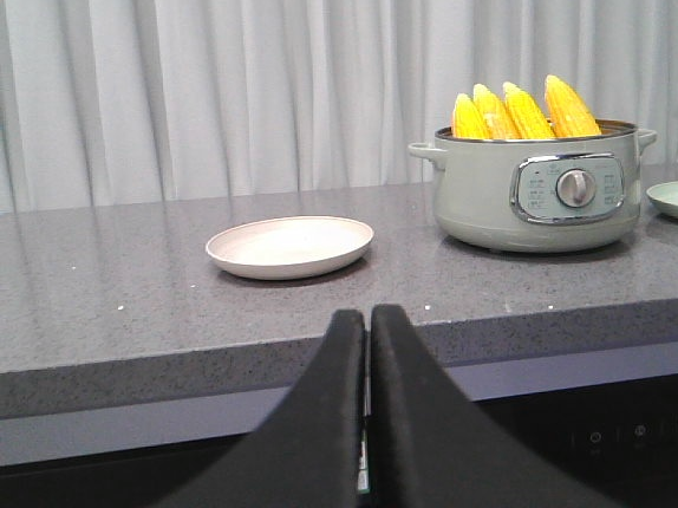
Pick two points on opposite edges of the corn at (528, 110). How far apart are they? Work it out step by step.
True size ≈ 4.3 cm
Edge pixels: (511, 120), (539, 105)
Size in the image = √((539 − 511)² + (120 − 105)²) = 32 px
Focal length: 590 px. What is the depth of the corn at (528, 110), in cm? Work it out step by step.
Distance = focal length × true size / size in the image = 590 × 4.3 / 32 = 79.3 cm
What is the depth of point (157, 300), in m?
0.592
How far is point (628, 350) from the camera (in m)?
0.553
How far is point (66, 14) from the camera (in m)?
1.012
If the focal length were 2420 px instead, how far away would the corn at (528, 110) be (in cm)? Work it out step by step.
Distance = focal length × true size / size in the image = 2420 × 4.3 / 32 = 325.2 cm
